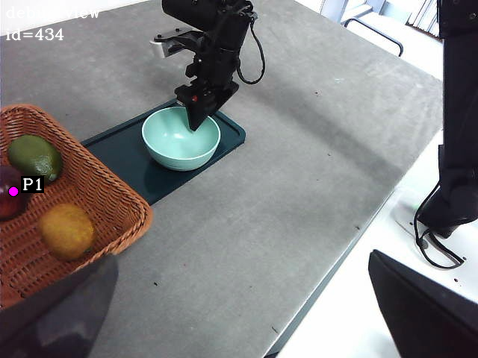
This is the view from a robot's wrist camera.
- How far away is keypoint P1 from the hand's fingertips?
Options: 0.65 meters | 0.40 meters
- 0.40 meters
